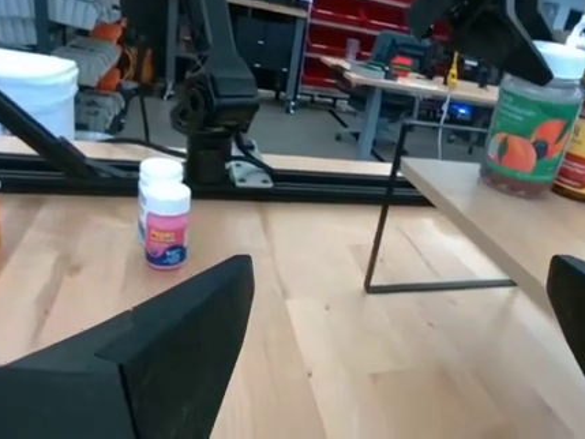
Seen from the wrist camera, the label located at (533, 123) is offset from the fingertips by 4.8 inches to the right.
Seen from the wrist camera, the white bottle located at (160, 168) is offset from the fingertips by 8.1 inches to the left.
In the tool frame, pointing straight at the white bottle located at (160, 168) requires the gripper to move down.
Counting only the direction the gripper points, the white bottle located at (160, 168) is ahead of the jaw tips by 12.6 inches.
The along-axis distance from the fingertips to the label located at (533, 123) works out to 9.2 inches.
